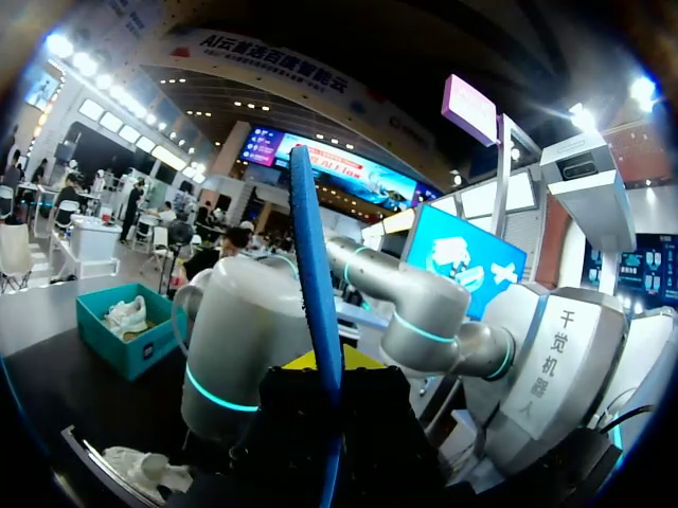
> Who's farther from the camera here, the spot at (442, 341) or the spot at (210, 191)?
spot at (210, 191)
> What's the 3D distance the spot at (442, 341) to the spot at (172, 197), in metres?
7.71
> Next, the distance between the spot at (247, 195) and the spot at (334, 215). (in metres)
3.00
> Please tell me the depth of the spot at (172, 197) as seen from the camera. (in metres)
5.45
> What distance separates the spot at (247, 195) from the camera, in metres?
6.84
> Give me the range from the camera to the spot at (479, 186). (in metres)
2.86
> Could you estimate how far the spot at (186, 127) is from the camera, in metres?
5.61
